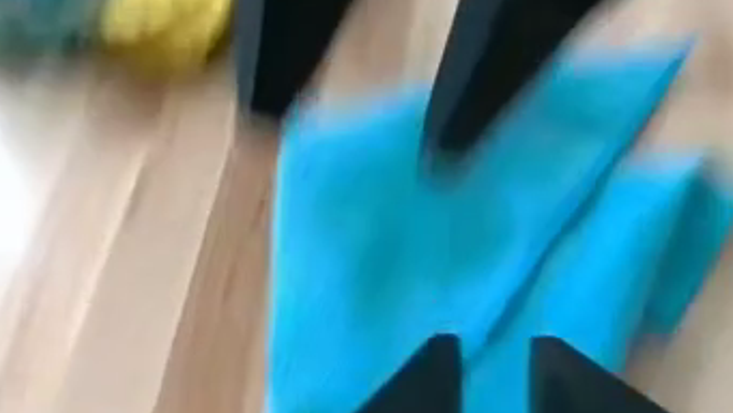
Query: Hit the yellow microfiber towel near column 166, row 9 sideways toward the farthest side edge of the frame. Which way is that, right or left?
Result: right
Query: If you read the photo like a line of English text, does the yellow microfiber towel near column 166, row 9 come before or after the middle?
Result: before
Query: If each half of the frame held a separate inventory, which half's inventory, left or right, would be missing the teal towel near column 553, row 241?
Result: left
